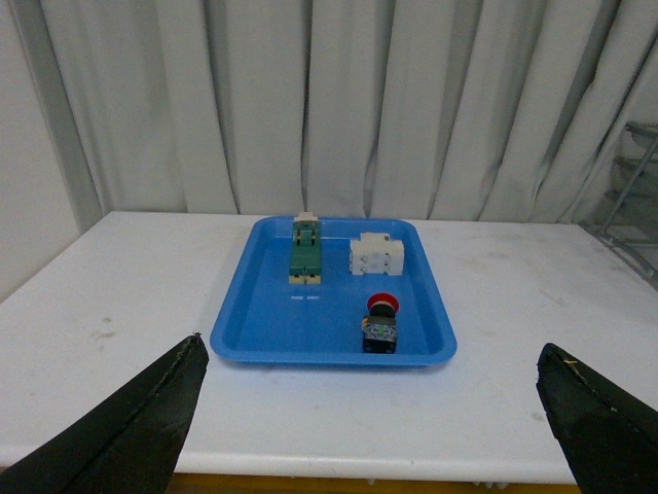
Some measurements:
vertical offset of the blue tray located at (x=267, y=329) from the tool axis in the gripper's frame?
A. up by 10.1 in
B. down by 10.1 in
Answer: B. down by 10.1 in
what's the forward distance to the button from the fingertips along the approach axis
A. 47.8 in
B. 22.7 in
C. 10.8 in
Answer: C. 10.8 in
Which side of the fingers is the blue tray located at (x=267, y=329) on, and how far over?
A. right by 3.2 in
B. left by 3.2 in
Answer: B. left by 3.2 in
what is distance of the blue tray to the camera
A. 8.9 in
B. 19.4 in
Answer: B. 19.4 in
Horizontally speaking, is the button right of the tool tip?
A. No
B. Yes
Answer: B. Yes
